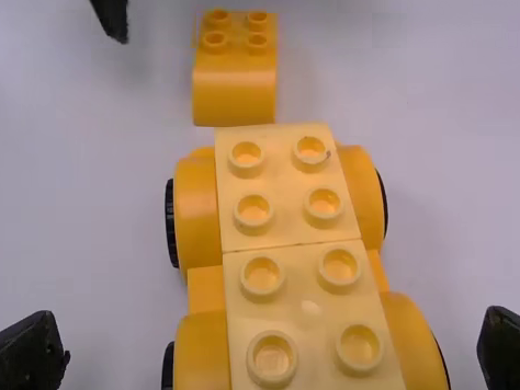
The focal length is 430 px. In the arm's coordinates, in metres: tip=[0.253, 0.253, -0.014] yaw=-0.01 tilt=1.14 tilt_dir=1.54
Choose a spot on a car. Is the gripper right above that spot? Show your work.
Car: at (294, 282)
Going straight down, the gripper lands at: (271, 333)
Offset right in the image ≈ 0.005 m
Offset up in the image ≈ 0.007 m
Image right, in the arm's axes = (cos(yaw), sin(yaw)) = (cos(-0.01), sin(-0.01)) = (1.000, -0.010)
Image up, in the arm's axes = (-sin(yaw), cos(yaw)) = (0.010, 1.000)
Move = offset right · image right + offset up · image up = 0.005 · (1.000, -0.010) + 0.007 · (0.010, 1.000) = (0.005, 0.007) m
New position = tip + move = (0.253, 0.253) + (0.005, 0.007) = (0.258, 0.260) m
Length of the move = √(0.005² + 0.007²) = 0.009 m
Lined up (within 0.02 m)? 0.009 < 0.02, so yes
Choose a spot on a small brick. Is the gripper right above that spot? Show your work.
Small brick: at (235, 72)
Going straight down, the gripper lands at: (271, 333)
Offset right in the image ≈ -0.012 m
Offset up in the image ≈ 0.097 m
Image right, in the arm's axes = (cos(yaw), sin(yaw)) = (cos(-0.01), sin(-0.01)) = (1.000, -0.010)
Image up, in the arm's axes = (-sin(yaw), cos(yaw)) = (0.010, 1.000)
Move = offset right · image right + offset up · image up = -0.012 · (1.000, -0.010) + 0.097 · (0.010, 1.000) = (-0.011, 0.097) m
New position = tip + move = (0.253, 0.253) + (-0.011, 0.097) = (0.242, 0.350) m
Length of the move = √((-0.011)² + 0.097²) = 0.098 m
Lined up (within 0.02 m)? 0.098 ≥ 0.02, so no
